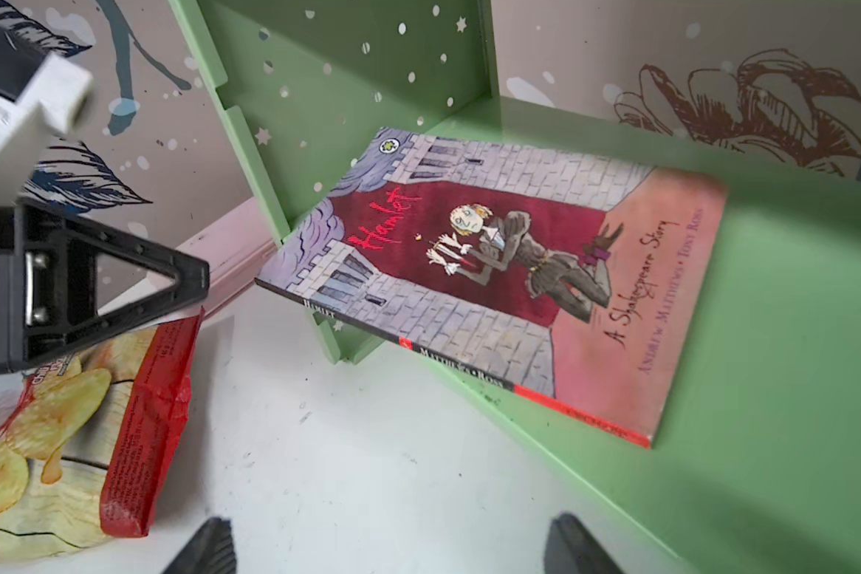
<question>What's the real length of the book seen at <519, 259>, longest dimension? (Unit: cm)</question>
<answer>About 19.4 cm.</answer>
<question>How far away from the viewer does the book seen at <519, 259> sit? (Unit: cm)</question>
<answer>Around 22.8 cm.</answer>
